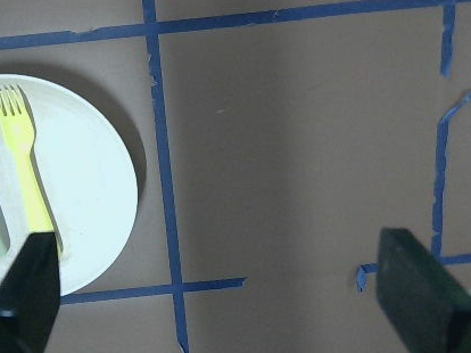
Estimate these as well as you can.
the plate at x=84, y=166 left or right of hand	Left
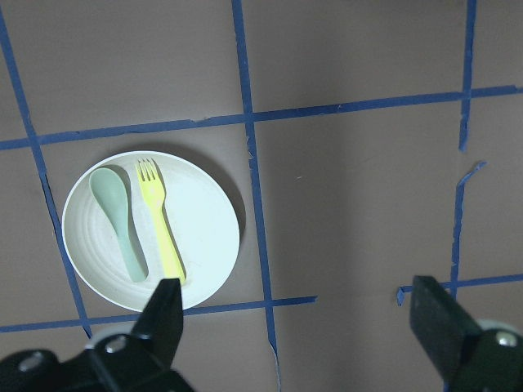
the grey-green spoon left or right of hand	Left
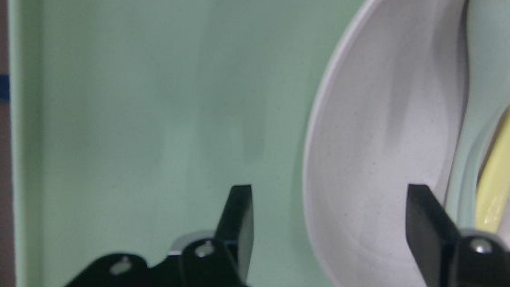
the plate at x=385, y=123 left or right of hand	Right
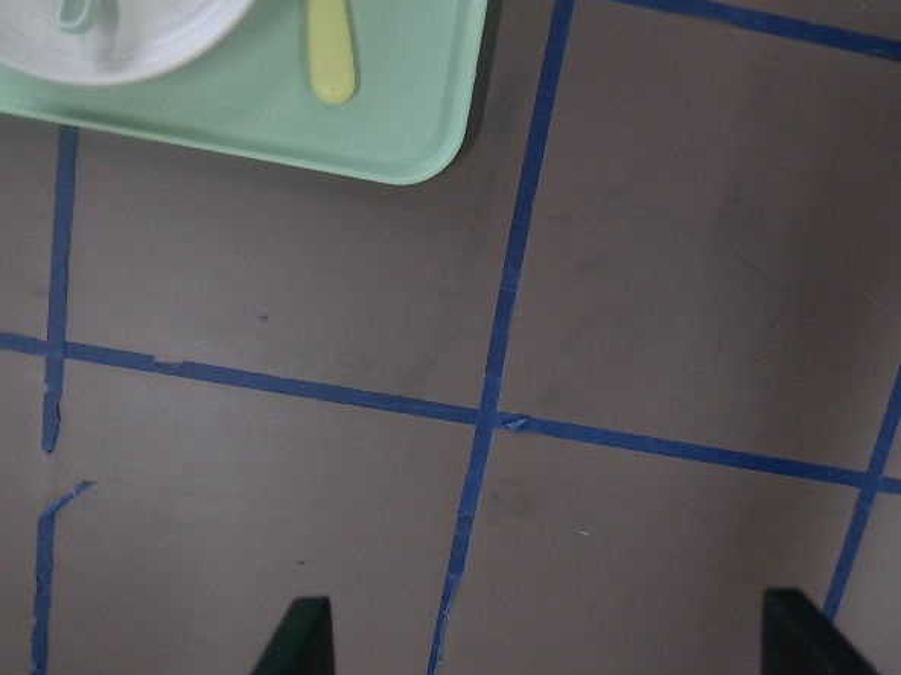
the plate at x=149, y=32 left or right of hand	Left
